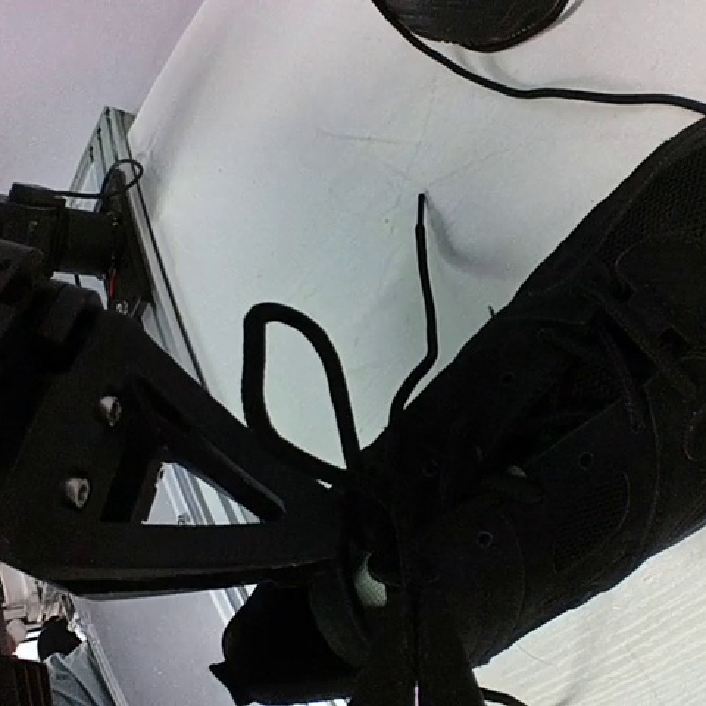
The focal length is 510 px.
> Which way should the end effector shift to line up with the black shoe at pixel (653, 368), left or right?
right
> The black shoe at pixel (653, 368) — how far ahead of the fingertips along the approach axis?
0.039 m
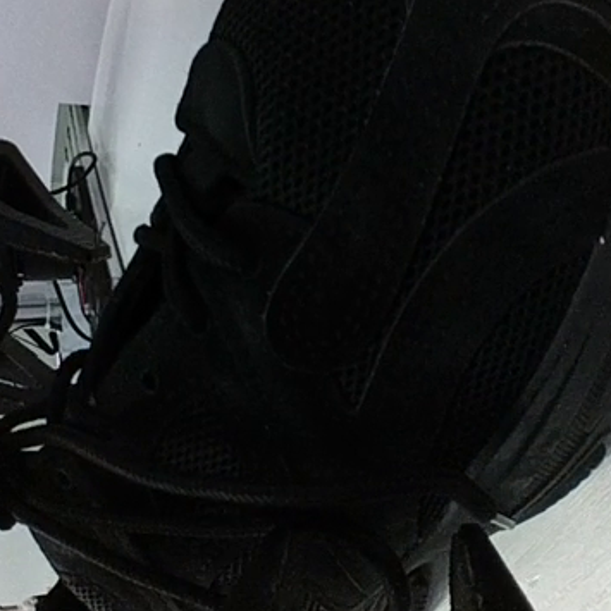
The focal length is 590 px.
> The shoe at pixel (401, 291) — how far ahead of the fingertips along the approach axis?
0.012 m
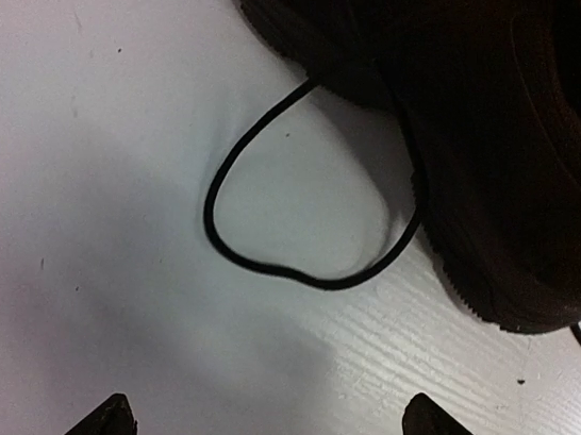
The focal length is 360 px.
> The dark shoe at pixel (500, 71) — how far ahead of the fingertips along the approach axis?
0.030 m
